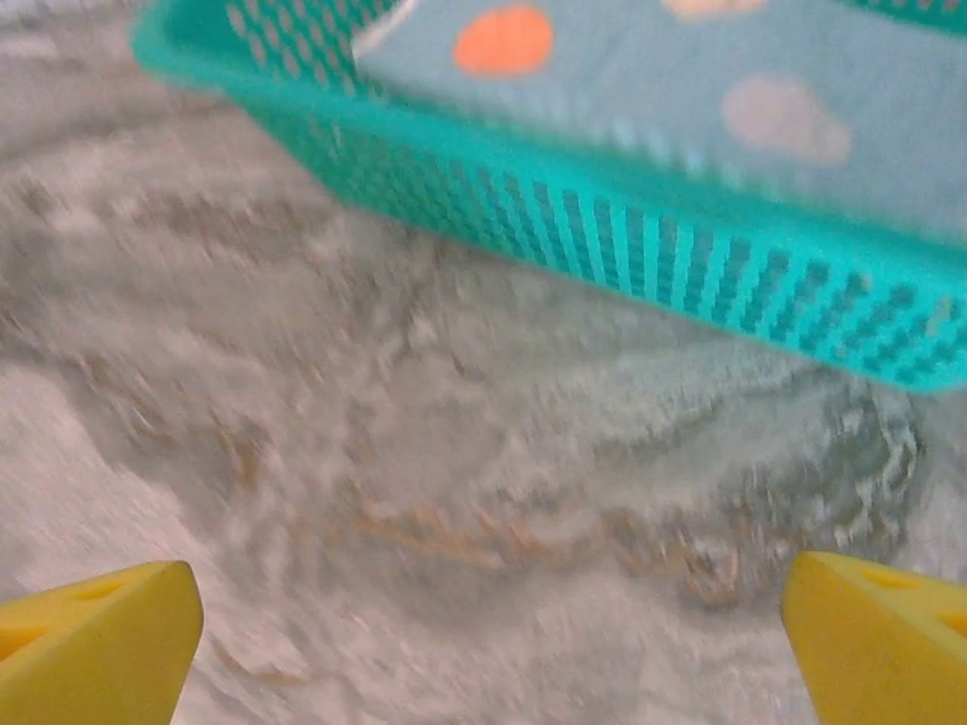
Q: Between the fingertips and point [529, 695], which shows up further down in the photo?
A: Point [529, 695] is further down in the photo.
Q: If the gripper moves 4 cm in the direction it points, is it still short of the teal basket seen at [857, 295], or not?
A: Yes
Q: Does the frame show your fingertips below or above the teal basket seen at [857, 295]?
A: The fingertips appear below the teal basket seen at [857, 295] in the frame.
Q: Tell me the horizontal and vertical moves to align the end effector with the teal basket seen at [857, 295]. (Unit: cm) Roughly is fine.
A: I'd say 10 cm right and 2 cm up.
